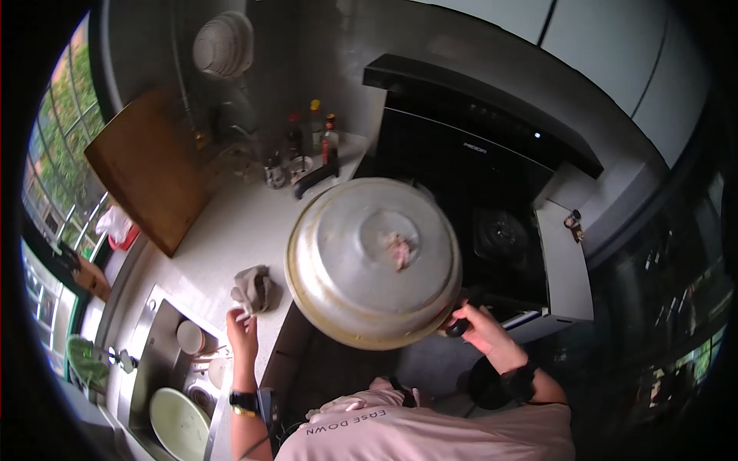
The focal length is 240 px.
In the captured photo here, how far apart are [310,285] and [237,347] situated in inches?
8.58

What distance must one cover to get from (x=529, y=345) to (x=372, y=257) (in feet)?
6.800

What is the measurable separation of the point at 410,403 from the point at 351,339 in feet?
0.762

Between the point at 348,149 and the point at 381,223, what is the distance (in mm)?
799

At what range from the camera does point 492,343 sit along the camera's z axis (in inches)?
12.08

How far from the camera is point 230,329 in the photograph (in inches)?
14.25

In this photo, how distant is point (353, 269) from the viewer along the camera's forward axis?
1.056 feet

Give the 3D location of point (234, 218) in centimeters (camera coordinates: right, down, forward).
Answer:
(-52.7, -1.4, 73.4)

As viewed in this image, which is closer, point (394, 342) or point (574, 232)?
point (394, 342)

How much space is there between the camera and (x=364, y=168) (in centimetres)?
100.5

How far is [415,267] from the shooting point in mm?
338

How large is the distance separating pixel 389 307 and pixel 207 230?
2.425ft

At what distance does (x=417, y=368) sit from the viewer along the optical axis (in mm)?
1172

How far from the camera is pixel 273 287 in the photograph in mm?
592

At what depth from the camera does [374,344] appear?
0.336 meters

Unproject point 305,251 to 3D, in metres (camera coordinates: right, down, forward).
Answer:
(-0.112, 0.044, 0.340)

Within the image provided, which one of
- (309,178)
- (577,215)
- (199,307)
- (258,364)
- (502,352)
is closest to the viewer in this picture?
(502,352)

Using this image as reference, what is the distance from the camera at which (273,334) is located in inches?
21.82

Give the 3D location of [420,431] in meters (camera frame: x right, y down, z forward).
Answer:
(0.047, 0.247, 0.193)

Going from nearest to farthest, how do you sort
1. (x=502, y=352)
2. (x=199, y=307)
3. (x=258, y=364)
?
1. (x=502, y=352)
2. (x=258, y=364)
3. (x=199, y=307)

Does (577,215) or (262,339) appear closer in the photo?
(262,339)

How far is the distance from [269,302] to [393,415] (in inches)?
18.88
